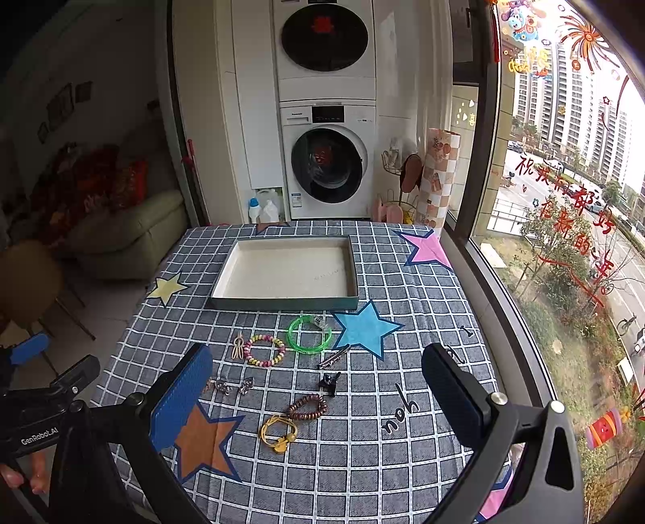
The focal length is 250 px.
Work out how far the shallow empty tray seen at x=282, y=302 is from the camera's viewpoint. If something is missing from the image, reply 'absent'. Roughly 45.6 centimeters from the viewpoint.
